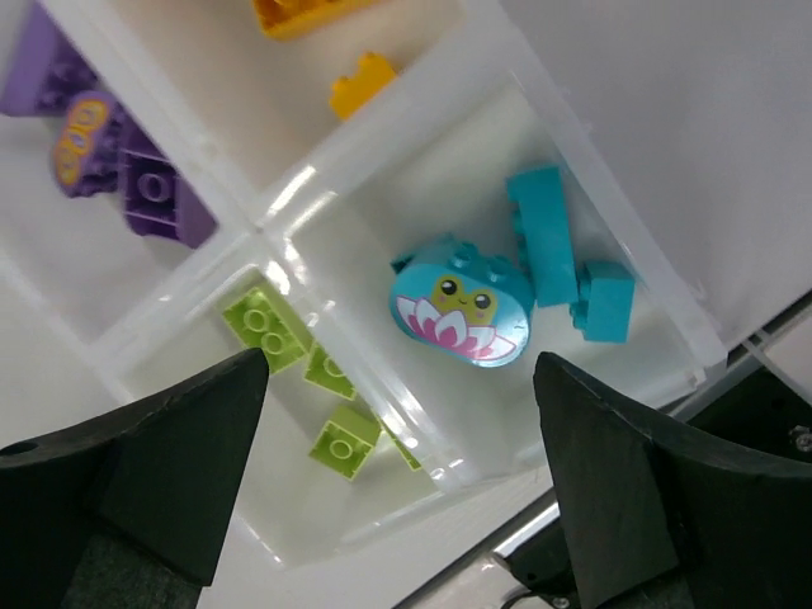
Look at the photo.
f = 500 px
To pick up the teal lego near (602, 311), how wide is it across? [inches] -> 0.9
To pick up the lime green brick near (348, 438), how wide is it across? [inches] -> 1.2
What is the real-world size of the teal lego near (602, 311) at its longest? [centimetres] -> 3.9
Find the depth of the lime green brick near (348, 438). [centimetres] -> 29.1
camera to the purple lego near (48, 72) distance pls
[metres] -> 0.240
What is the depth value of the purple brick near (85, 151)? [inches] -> 9.7
